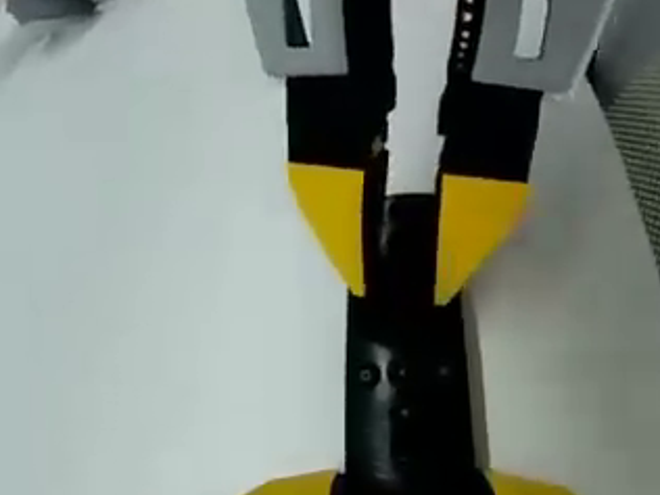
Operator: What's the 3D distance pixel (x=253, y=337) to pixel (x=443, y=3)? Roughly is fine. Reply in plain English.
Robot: The direct distance between pixel (x=253, y=337) and pixel (x=443, y=3) works out to 25 cm.
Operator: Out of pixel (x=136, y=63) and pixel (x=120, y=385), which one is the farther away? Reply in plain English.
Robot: When pixel (x=136, y=63) and pixel (x=120, y=385) are compared by camera distance, the farther is pixel (x=136, y=63).
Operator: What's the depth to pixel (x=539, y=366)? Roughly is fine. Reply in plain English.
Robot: Pixel (x=539, y=366) lies at roughly 13 cm from the camera.
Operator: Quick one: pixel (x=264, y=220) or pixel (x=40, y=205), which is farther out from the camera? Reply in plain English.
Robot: When pixel (x=40, y=205) and pixel (x=264, y=220) are compared by camera distance, the farther is pixel (x=40, y=205).
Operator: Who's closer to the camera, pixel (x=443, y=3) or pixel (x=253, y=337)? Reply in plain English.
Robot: Depth-wise, of pixel (x=443, y=3) and pixel (x=253, y=337), the nearer is pixel (x=253, y=337).
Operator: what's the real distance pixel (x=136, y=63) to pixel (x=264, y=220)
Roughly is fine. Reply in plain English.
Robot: The distance of pixel (x=136, y=63) from pixel (x=264, y=220) is about 21 cm.
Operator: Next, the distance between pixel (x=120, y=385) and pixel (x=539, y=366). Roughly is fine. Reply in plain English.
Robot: The straight-line distance between pixel (x=120, y=385) and pixel (x=539, y=366) is 16 cm.
